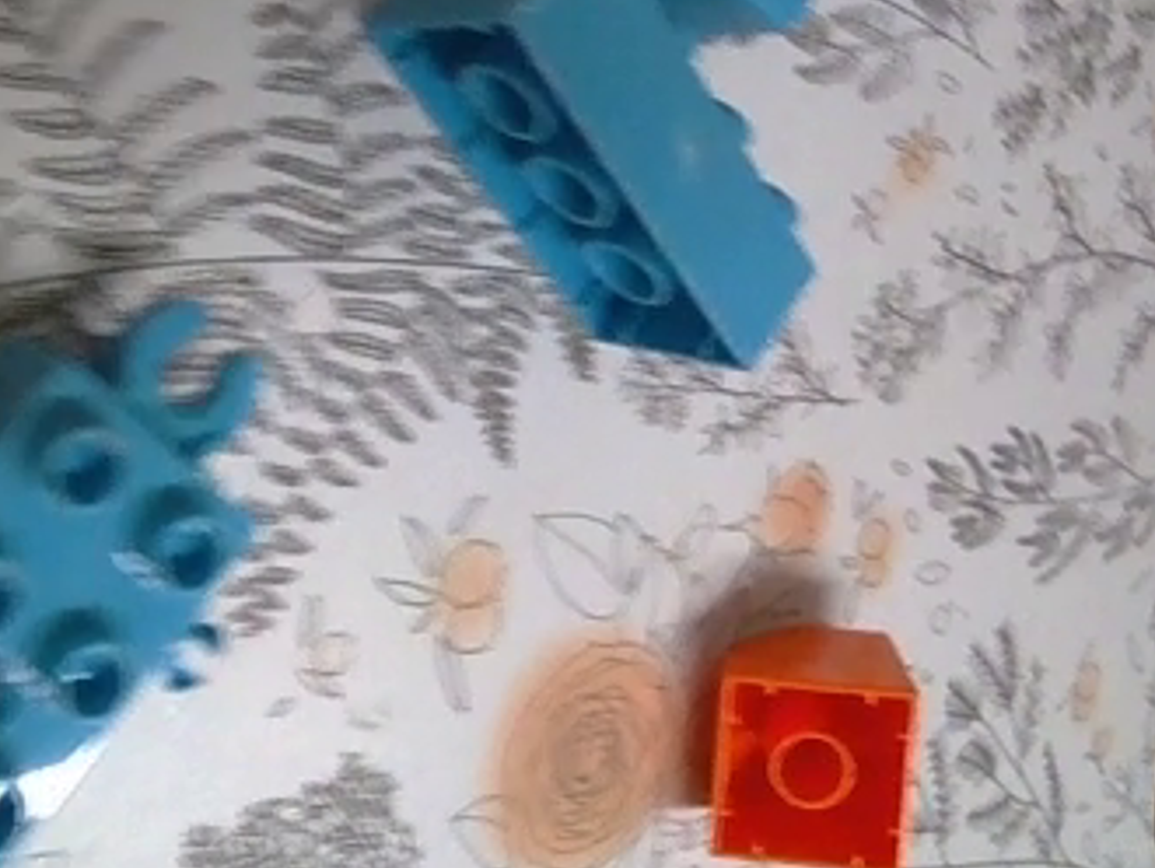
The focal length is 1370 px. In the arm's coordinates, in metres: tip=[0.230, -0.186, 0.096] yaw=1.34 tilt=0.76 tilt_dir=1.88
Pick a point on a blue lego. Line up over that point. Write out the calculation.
Blue lego: pixel (1, 642)
Spot straight below the gripper: (110, 548)
Offset right in the picture ≈ -0.012 m
Offset up in the picture ≈ -0.007 m
Picture right, in the arm's axes = (cos(yaw), sin(yaw)) = (cos(1.34), sin(1.34)) = (0.229, 0.973)
Picture up, in the arm's axes = (-sin(yaw), cos(yaw)) = (-0.973, 0.229)
Move = offset right × picture right + offset up × picture up = -0.012 × (0.229, 0.973) + (-0.007) × (-0.973, 0.229) = (0.004, -0.013) m
Goal = tip + move = (0.230, -0.186) + (0.004, -0.013) = (0.234, -0.199) m
Distance to move = √(0.004² + (-0.013)²) = 0.014 m
Already lined up (within 0.02 m)? 0.014 < 0.02, so yes
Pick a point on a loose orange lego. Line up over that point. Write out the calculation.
Loose orange lego: pixel (806, 750)
Spot straight below the gripper: (110, 548)
Offset right in the picture ≈ 0.120 m
Offset up in the picture ≈ -0.059 m
Picture right, in the arm's axes = (cos(yaw), sin(yaw)) = (cos(1.34), sin(1.34)) = (0.229, 0.973)
Picture up, in the arm's axes = (-sin(yaw), cos(yaw)) = (-0.973, 0.229)
Move = offset right × picture right + offset up × picture up = 0.120 × (0.229, 0.973) + (-0.059) × (-0.973, 0.229) = (0.085, 0.103) m
Goal = tip + move = (0.230, -0.186) + (0.085, 0.103) = (0.315, -0.083) m
Distance to move = √(0.085² + 0.103²) = 0.134 m
Already lined up (within 0.02 m)? 0.134 ≥ 0.02, so no
